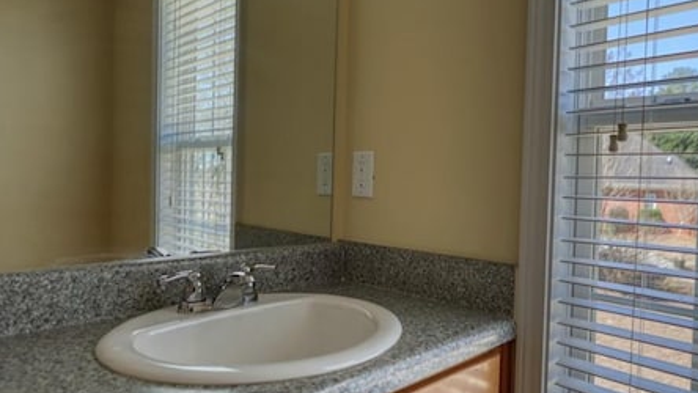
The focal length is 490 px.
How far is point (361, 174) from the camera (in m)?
1.333
